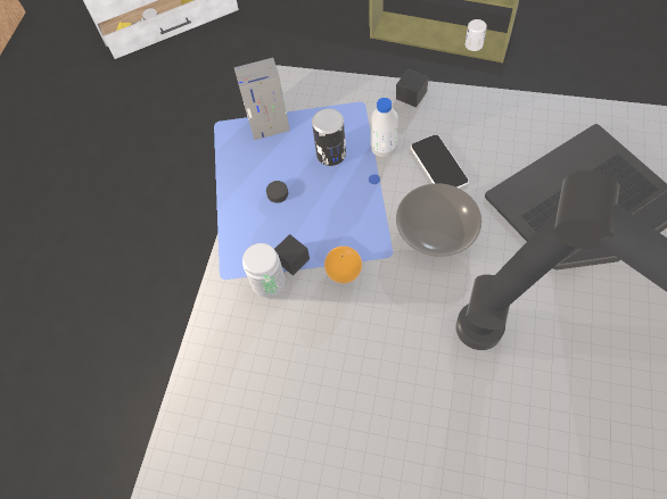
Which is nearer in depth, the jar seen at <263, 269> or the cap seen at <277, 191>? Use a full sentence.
For the jar seen at <263, 269> versus the cap seen at <277, 191>, closer to the camera is the jar.
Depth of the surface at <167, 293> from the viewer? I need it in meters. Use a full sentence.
From the lens, the surface at <167, 293> is about 2.21 m away.
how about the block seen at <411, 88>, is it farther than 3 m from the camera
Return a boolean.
false
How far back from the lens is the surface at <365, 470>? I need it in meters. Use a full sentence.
Seen from the camera, the surface at <365, 470> lies at a depth of 1.09 m.
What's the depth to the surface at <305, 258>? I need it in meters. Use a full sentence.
In this image, the depth of the surface at <305, 258> is roughly 1.26 m.
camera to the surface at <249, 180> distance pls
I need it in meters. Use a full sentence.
The depth at the surface at <249, 180> is 1.38 m.
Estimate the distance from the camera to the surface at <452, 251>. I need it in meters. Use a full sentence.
The camera is separated from the surface at <452, 251> by 1.25 m.
